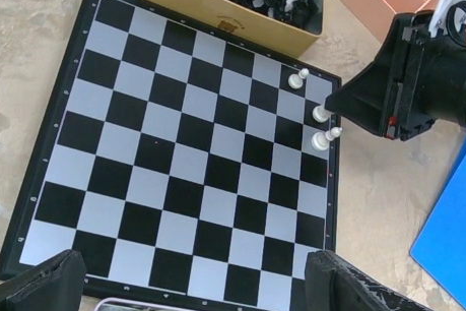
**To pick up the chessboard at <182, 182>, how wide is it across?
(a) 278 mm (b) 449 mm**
(a)

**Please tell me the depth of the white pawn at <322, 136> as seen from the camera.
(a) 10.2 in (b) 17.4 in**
(b)

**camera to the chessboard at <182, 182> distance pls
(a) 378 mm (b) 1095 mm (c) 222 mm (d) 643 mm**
(a)

